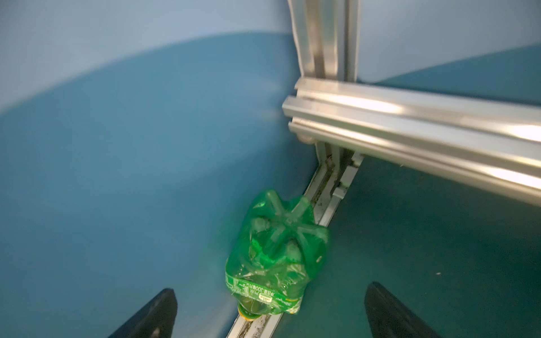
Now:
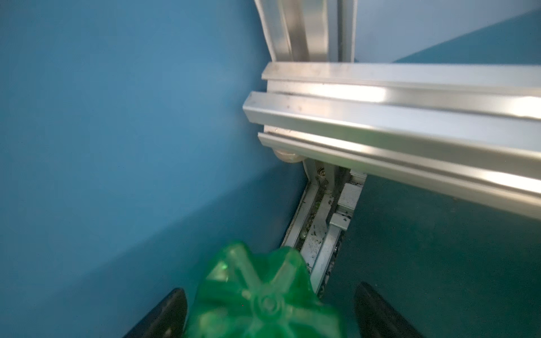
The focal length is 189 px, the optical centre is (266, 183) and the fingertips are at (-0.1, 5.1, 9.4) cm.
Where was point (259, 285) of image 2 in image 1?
[284, 212]
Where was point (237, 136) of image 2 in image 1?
[273, 123]
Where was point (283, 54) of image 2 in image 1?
[309, 72]
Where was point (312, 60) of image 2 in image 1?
[327, 78]
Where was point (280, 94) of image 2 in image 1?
[305, 99]
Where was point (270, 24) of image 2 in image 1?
[302, 52]
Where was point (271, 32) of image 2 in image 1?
[302, 57]
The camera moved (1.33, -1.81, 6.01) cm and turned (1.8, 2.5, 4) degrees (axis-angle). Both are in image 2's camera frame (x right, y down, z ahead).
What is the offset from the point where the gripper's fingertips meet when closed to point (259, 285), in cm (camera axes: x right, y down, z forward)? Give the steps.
Match in image 1: (284, 212)
Lens distortion: small
Corrected for the turn = (284, 212) rotated by (-1.8, -2.5, -4) degrees = (278, 217)
Disparity in y = 217 - 285 = -68 px
Pixels from centre = 217 - 183 = 34 px
Depth = (focal length · move down - pixels from centre · move ahead) / disparity = (189 · (-1.81) - 34 · 6.01) / (-68) = (-342.09 - 204.34) / (-68) = -546.43 / (-68) = 8.0 cm
Right of the camera ≈ -0.3 cm
Down from the camera ≈ 4.0 cm
From the fingertips = (right, down, depth) - fingertips = (-0.3, 4.0, 8.0) - (-0.1, 5.1, 9.4) = (-0.2, -1.1, -1.4) cm
Would the fingertips close on that exact spot? maybe
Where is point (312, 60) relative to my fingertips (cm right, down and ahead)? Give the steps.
Match in image 1: (327, 78)
Lens distortion: small, but non-square pixels can throw off triangulation
Estimated depth ≈ 8.7 cm
Right of the camera ≈ 2.2 cm
Down from the camera ≈ -5.3 cm
From the fingertips = (right, down, depth) - fingertips = (2.2, -5.3, 8.7) - (-0.1, 5.1, 9.4) = (2.3, -10.4, -0.7) cm
Would the fingertips close on that exact spot? no
